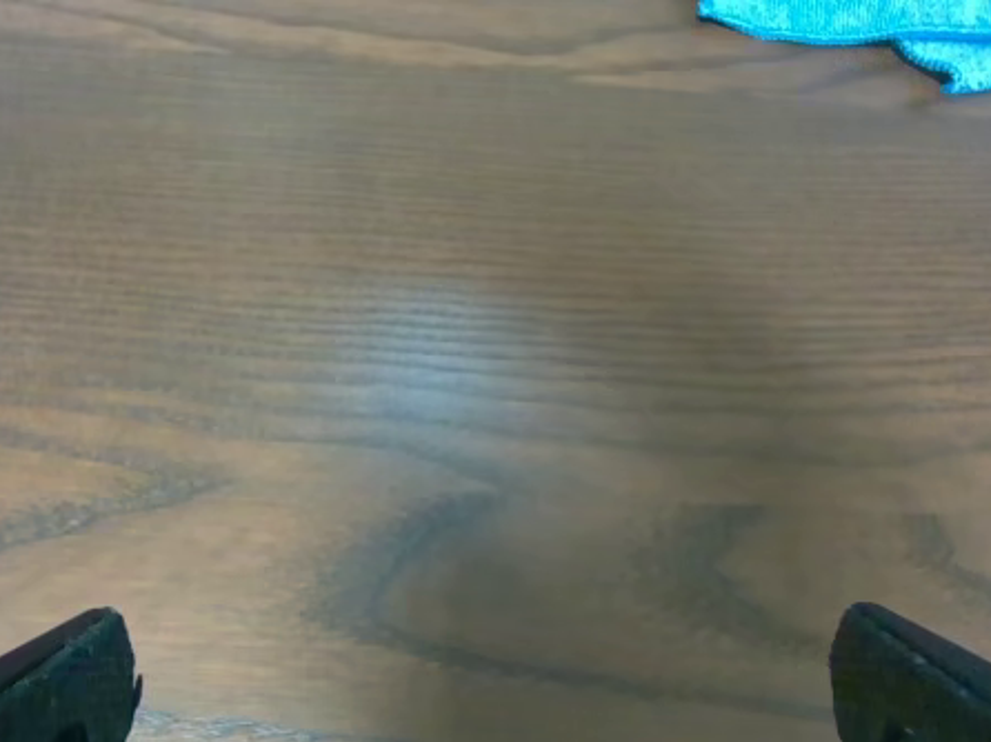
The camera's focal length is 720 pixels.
### Moving forward 0.2 m along where it's aimed, does the hand stay short of the cloth at column 983, row 43?
[A] Yes
[B] No
A

### Horizontal and vertical move so the jaws point at the cloth at column 983, row 43?
[A] 0.220 m to the left and 0.082 m up
[B] 0.220 m to the right and 0.082 m down
[C] 0.220 m to the right and 0.082 m up
[D] 0.220 m to the left and 0.082 m down
C

